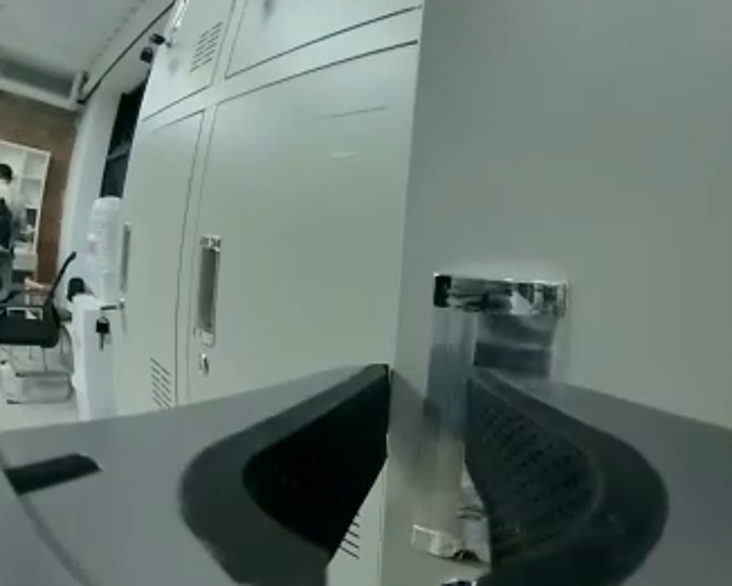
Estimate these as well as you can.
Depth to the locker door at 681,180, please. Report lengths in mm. approximately 106 mm
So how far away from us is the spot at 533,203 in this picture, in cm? approximately 15.1 cm
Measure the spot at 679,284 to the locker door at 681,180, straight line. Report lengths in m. approximately 0.048 m
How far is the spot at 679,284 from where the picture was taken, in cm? approximately 11.4 cm
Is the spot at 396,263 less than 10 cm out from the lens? no
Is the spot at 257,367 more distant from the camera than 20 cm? yes
